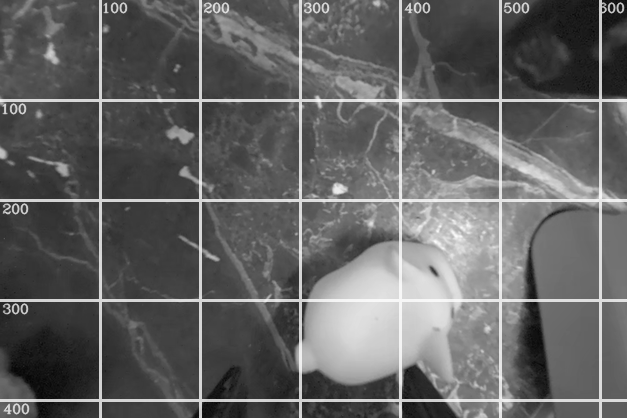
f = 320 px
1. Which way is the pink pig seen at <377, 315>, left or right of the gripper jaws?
right
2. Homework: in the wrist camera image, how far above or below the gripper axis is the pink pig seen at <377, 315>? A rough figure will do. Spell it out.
up by twenty-nine millimetres
